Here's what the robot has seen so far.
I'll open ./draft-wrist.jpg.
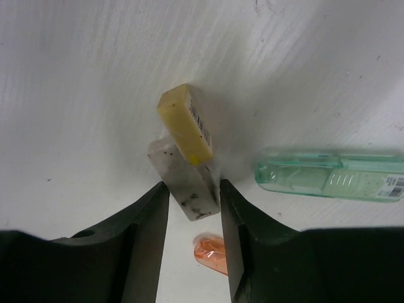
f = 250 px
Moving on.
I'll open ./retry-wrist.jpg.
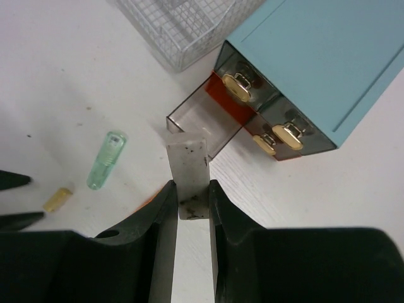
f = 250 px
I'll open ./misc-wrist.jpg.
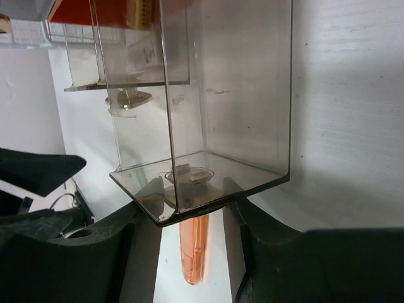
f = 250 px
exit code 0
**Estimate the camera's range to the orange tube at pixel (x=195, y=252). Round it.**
8 inches

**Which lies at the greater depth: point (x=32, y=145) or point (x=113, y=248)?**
Point (x=32, y=145)

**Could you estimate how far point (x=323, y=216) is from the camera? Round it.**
5 inches

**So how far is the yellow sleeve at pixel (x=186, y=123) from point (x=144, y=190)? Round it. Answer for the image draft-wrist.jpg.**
3 inches

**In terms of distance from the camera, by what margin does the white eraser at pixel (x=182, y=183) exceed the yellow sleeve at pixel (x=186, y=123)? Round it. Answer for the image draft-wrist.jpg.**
1 inch

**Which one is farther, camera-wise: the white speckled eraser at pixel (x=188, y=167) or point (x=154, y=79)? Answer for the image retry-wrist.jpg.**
Point (x=154, y=79)

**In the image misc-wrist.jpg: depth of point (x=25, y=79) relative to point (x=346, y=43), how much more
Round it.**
27 inches

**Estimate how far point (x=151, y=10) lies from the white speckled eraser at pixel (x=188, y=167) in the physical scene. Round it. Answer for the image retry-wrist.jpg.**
14 inches

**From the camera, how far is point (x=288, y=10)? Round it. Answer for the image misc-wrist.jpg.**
4 inches

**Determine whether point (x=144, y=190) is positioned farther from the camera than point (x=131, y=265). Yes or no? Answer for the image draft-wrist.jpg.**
Yes

